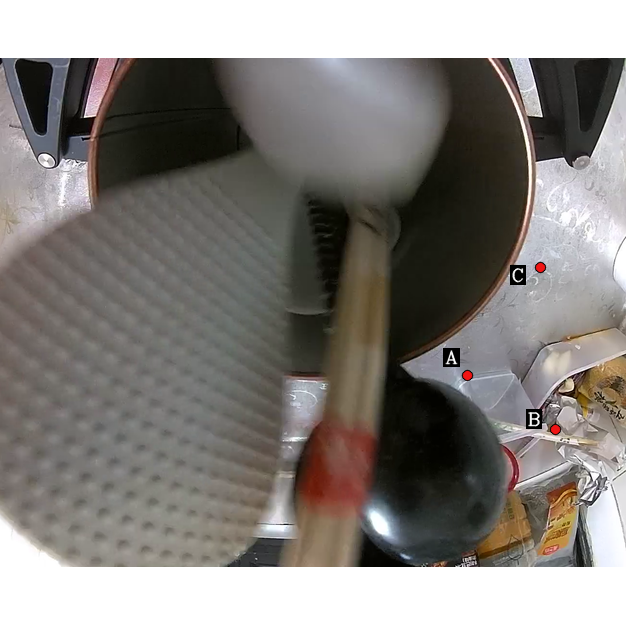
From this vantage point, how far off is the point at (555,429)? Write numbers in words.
two hundred forty-three millimetres
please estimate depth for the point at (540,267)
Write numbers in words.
two hundred four millimetres
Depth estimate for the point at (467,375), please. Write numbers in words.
two hundred ninety-four millimetres
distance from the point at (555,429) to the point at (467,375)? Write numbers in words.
one hundred forty-four millimetres
